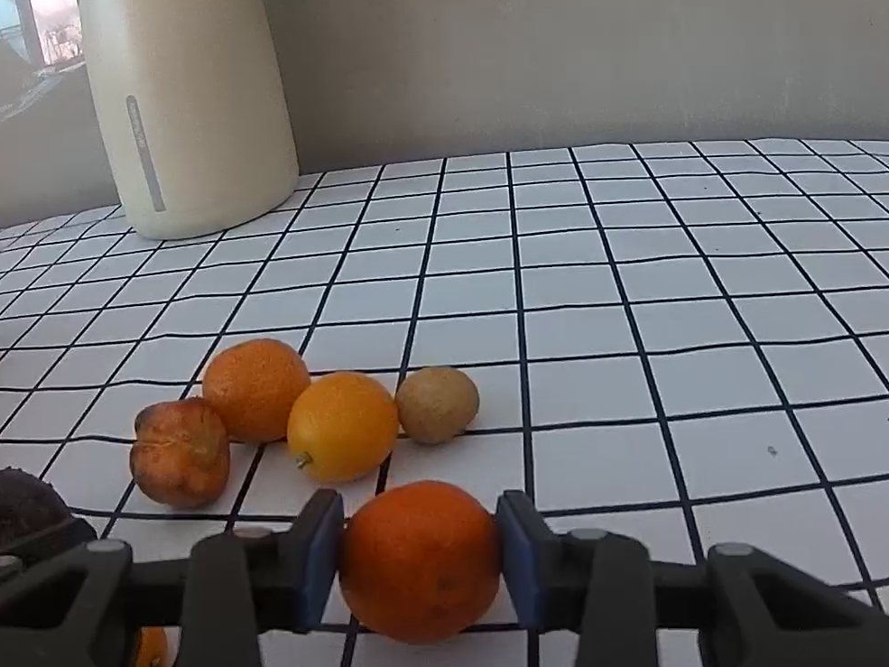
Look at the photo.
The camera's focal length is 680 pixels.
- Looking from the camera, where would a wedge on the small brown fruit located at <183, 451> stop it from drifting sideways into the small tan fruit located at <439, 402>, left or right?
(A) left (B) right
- (B)
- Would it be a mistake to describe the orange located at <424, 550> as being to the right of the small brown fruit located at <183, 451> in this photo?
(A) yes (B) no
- (B)
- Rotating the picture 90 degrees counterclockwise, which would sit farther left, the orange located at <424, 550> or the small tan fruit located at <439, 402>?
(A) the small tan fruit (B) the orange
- (A)
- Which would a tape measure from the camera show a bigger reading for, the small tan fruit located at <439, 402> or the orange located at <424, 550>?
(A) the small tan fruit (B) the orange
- (A)
